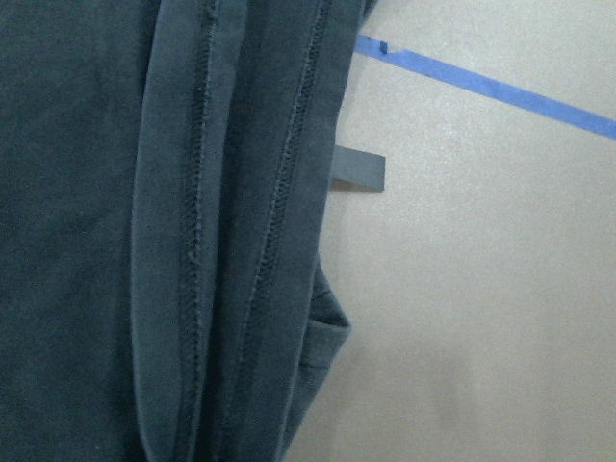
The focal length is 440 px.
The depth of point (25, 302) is 154 mm.
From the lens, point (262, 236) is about 167 mm away.
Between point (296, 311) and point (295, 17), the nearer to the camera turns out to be point (296, 311).
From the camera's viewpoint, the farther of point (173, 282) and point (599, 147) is point (599, 147).
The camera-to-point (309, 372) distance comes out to 156 mm.
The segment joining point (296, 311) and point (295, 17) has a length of 126 mm.
